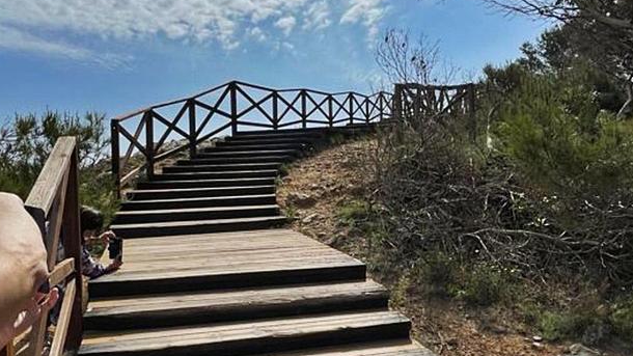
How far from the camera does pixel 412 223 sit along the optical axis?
5.49m

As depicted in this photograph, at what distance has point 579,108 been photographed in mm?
3833

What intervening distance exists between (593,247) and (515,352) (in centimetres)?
189

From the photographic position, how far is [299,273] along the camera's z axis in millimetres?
3648

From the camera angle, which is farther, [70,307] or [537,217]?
[537,217]

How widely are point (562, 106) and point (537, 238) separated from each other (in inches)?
76.7

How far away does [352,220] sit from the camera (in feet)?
19.1

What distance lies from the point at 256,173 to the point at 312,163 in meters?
1.32

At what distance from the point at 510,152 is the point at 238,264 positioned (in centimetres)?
218

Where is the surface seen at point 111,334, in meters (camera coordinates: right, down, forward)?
(-1.24, 0.95, 2.93)

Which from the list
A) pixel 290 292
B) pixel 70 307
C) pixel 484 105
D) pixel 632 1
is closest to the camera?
pixel 70 307

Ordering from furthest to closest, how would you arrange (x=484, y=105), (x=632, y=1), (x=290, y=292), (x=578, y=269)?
1. (x=484, y=105)
2. (x=632, y=1)
3. (x=578, y=269)
4. (x=290, y=292)

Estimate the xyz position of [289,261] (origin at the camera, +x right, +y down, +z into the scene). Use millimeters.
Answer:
(-217, 647, 3880)

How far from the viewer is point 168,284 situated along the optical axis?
340 cm

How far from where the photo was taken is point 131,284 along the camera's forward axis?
10.9ft

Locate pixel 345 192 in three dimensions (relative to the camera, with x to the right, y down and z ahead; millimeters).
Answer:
(379, 203, 6866)

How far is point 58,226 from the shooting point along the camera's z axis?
7.60 ft

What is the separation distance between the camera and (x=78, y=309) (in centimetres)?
297

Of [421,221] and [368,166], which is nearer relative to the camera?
[421,221]

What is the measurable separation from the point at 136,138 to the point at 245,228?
243 cm

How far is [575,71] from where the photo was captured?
8.01m

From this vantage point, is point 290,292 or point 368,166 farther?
point 368,166

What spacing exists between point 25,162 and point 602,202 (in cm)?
544
